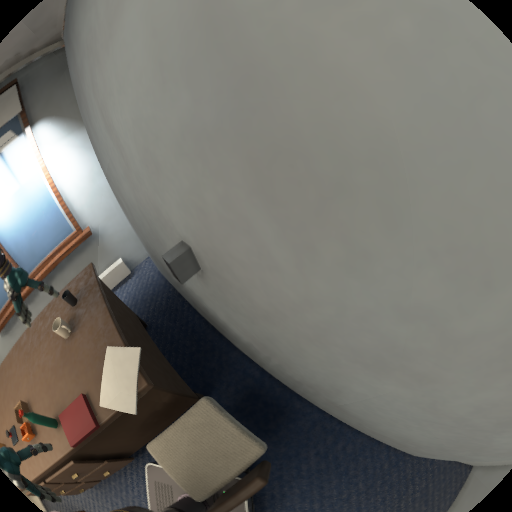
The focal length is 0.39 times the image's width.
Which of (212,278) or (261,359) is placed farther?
(261,359)

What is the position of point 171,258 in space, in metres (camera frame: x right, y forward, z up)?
(-0.237, 0.528, -0.007)

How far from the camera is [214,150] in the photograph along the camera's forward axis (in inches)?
8.85

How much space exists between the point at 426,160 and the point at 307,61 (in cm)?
10.6

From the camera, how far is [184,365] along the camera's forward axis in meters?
1.358

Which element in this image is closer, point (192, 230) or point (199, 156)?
point (199, 156)

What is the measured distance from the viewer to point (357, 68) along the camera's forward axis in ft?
0.249

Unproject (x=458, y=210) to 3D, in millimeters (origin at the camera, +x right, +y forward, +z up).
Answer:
(139, 85, 31)

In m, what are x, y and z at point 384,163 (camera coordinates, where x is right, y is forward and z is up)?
(0.090, 0.110, 0.065)

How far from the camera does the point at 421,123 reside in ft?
0.241

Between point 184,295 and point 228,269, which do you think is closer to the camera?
point 228,269

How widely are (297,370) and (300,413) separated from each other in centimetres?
75.7

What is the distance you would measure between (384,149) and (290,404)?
148.0 cm

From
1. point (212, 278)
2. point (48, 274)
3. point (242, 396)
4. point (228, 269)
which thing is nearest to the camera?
point (228, 269)

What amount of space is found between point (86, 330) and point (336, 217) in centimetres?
116.1

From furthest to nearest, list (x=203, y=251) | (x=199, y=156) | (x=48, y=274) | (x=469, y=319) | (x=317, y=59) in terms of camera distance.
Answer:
(x=48, y=274) > (x=203, y=251) > (x=199, y=156) > (x=469, y=319) > (x=317, y=59)

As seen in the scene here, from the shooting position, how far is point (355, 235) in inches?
6.63

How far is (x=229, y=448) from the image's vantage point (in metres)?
0.577

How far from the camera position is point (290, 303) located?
0.345 m

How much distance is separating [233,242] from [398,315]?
0.276 m

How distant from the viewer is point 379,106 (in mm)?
86

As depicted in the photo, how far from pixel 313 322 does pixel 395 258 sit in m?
0.216

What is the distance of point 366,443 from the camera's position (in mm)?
779
